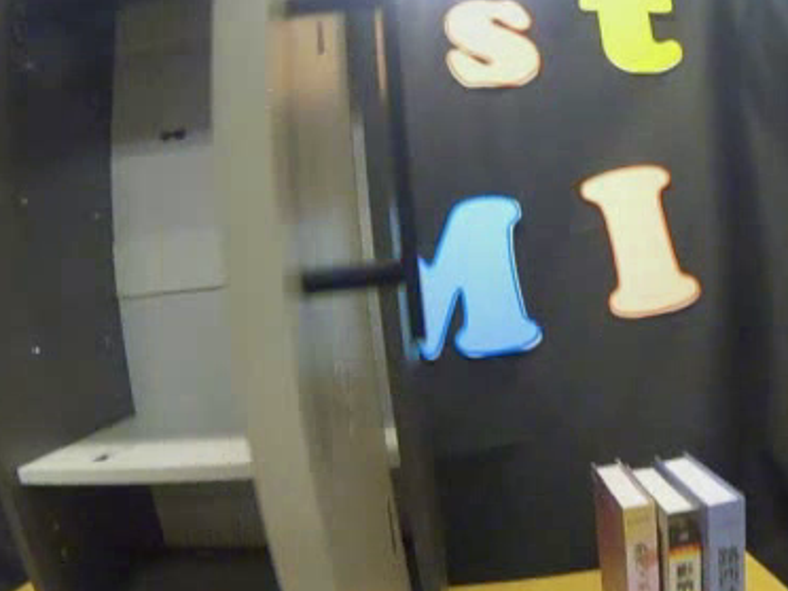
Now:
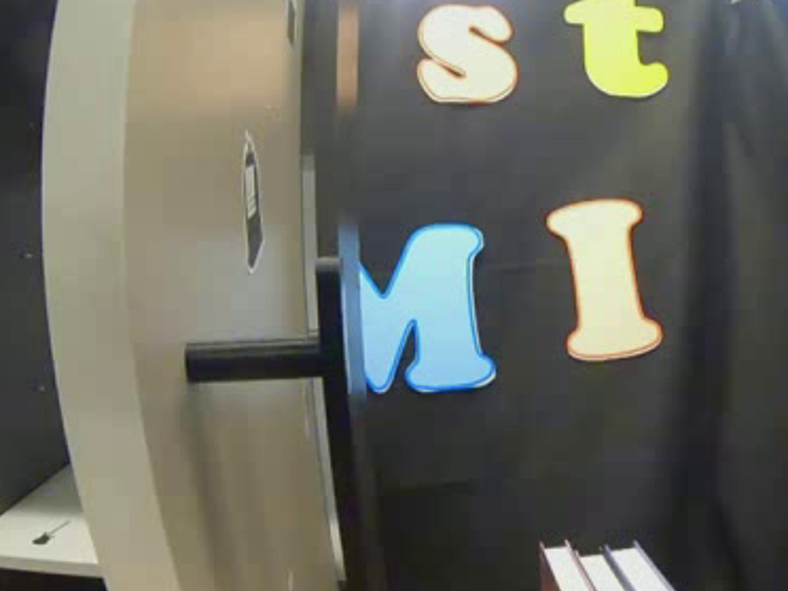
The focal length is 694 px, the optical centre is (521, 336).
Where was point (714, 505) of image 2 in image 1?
[769, 452]
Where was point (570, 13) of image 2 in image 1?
[584, 1]
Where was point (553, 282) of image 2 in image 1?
[591, 247]
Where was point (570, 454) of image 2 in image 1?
[619, 407]
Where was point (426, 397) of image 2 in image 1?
[476, 361]
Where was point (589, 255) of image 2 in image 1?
[624, 219]
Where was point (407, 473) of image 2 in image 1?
[459, 439]
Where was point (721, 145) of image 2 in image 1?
[738, 111]
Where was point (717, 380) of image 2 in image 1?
[758, 327]
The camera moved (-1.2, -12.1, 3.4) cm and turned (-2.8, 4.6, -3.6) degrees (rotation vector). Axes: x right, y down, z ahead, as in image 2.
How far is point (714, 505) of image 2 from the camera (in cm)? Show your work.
In image 1: (769, 452)
Lens distortion: too large to triangulate
Depth ≈ 111.5 cm
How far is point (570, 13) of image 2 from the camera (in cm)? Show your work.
In image 1: (584, 1)
Lens distortion: too large to triangulate
Depth ≈ 108.1 cm
